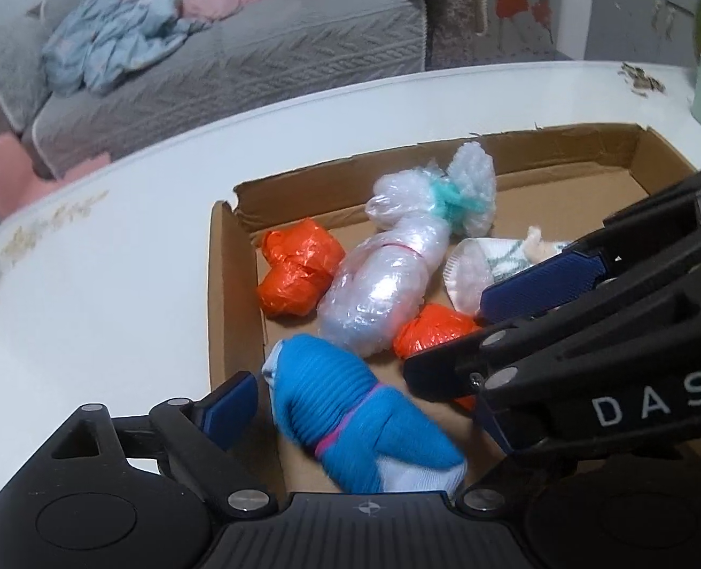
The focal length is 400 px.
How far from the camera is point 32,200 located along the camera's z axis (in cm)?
76.5

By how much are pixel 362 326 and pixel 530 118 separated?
0.924 ft

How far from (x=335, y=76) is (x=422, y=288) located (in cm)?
97.1

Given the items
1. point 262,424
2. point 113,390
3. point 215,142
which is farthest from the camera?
point 215,142

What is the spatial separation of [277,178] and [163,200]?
146 mm

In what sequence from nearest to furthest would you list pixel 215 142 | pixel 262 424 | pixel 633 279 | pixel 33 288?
1. pixel 633 279
2. pixel 262 424
3. pixel 33 288
4. pixel 215 142

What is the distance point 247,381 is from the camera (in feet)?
0.468

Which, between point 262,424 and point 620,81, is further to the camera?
point 620,81

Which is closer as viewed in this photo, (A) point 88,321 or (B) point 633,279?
(B) point 633,279

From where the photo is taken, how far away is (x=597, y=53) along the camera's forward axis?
109.4cm

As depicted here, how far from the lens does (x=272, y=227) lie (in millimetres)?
250

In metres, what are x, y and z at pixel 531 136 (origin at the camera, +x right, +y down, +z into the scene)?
(0.121, -0.101, 0.237)

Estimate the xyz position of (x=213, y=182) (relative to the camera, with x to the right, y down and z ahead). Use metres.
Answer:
(-0.116, -0.086, 0.316)

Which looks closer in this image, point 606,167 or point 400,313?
point 400,313

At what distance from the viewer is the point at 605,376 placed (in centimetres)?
5.5

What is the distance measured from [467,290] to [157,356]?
0.600 feet

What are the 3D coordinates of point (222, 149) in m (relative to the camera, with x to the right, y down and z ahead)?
(-0.120, -0.126, 0.345)

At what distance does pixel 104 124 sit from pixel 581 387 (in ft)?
3.698

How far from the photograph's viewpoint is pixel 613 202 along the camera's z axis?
0.809ft

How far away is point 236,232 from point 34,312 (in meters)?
0.212

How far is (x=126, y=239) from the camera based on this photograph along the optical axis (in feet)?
0.957

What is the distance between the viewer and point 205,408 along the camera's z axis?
0.375ft

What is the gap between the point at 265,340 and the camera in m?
0.215
